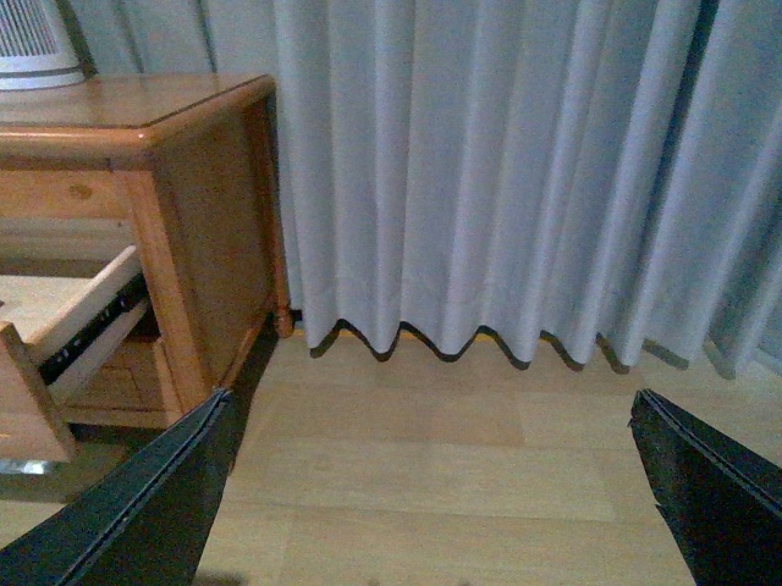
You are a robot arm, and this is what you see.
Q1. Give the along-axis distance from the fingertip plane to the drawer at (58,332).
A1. 27.2 cm.

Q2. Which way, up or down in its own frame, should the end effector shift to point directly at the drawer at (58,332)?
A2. Down.

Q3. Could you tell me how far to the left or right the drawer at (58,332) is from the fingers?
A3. Left by 30.0 cm.

